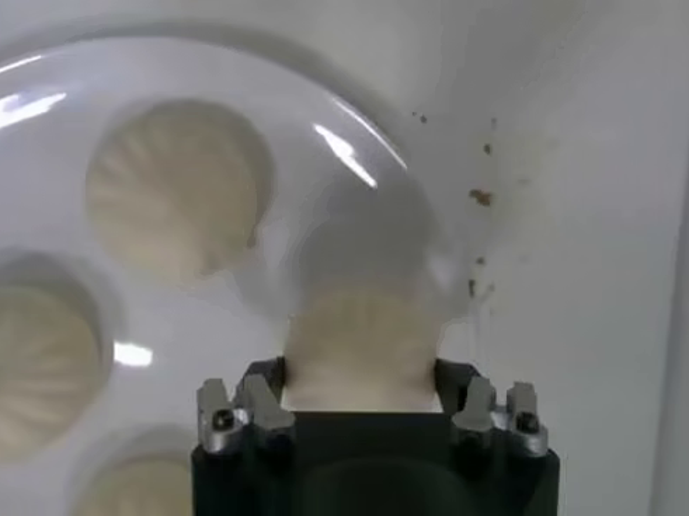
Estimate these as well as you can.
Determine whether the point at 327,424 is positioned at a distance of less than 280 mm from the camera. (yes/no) Yes.
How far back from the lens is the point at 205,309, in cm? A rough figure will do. About 24 cm.
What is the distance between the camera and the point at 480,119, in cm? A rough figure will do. About 28 cm.
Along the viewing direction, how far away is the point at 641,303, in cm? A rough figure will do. About 30 cm.
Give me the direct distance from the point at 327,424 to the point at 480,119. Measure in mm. About 202 mm.
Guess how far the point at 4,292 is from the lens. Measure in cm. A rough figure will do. About 21 cm.
